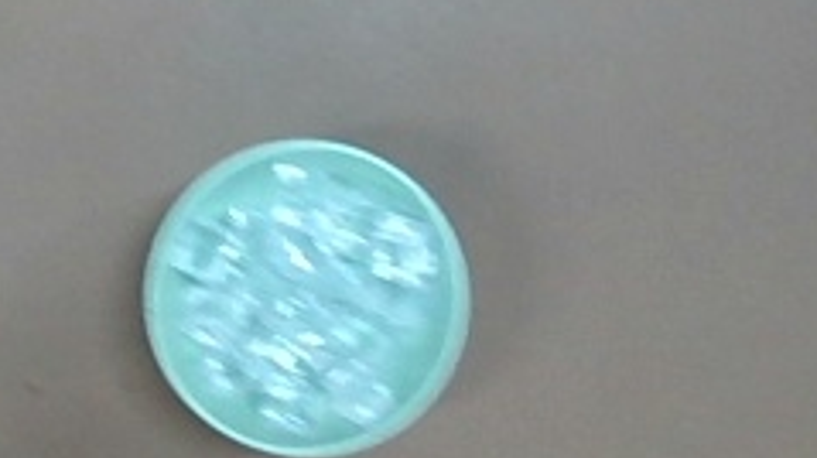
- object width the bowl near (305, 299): 138 millimetres.
